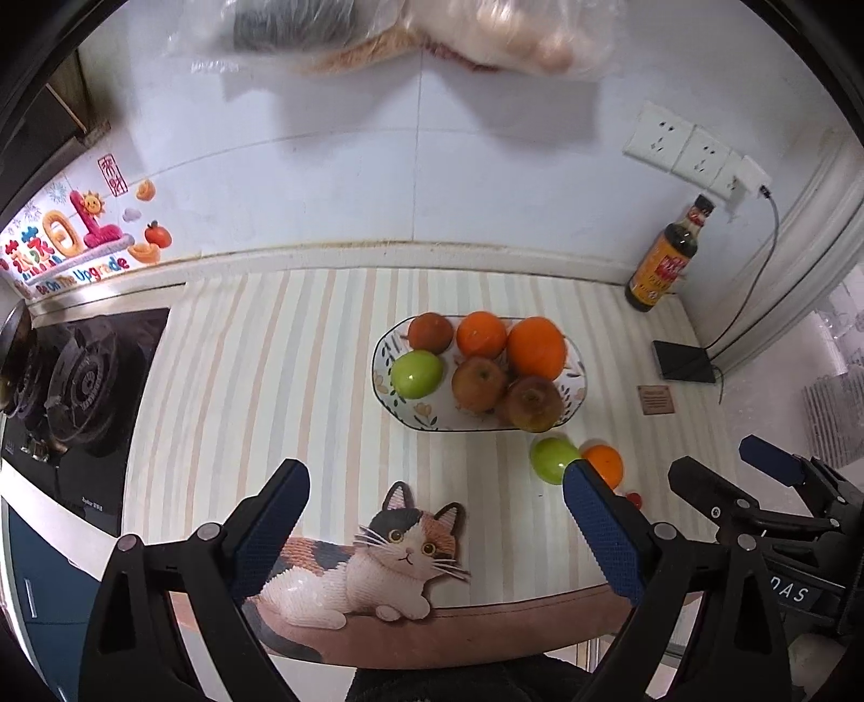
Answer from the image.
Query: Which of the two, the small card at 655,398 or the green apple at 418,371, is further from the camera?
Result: The small card is more distant.
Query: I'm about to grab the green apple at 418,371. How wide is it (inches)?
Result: Around 2.4 in across.
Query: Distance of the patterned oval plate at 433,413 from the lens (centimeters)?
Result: About 38.9 cm.
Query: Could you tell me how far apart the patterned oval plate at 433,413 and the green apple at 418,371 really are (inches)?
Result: Looks like 2.3 in.
